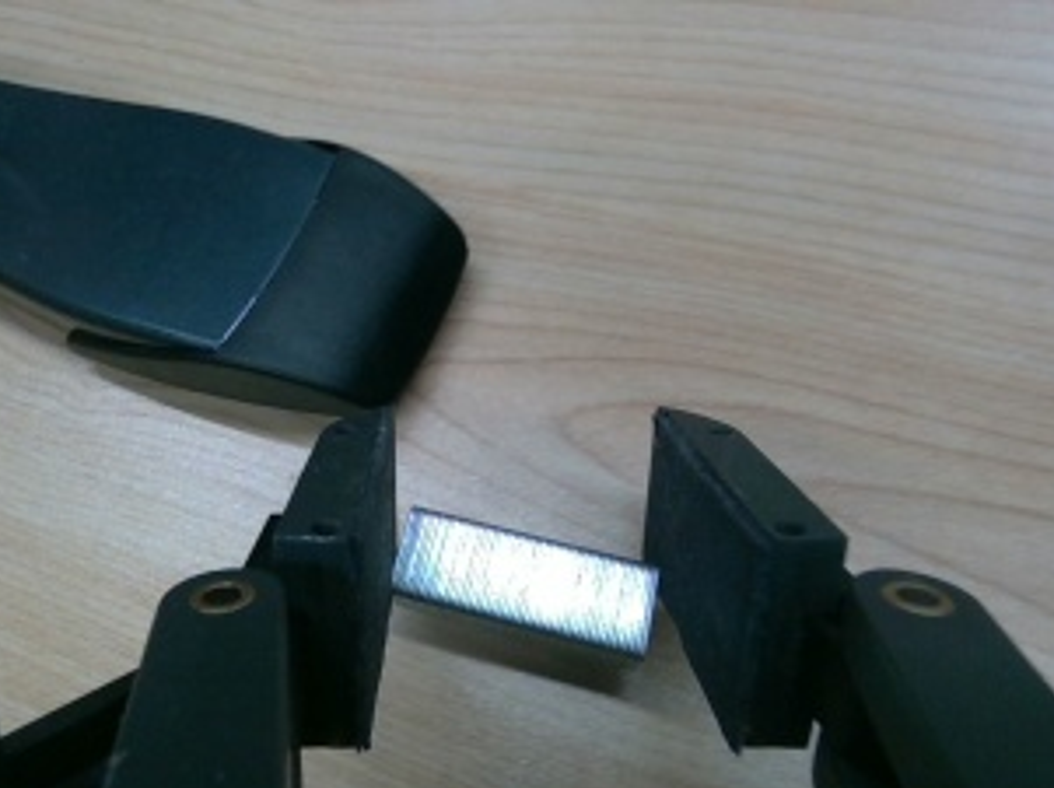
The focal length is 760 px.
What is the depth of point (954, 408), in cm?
12.1
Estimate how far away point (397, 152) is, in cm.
15.7
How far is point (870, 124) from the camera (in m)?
0.15
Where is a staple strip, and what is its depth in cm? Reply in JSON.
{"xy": [523, 583], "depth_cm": 8.7}
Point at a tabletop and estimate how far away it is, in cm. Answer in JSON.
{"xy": [856, 211], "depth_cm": 13.8}
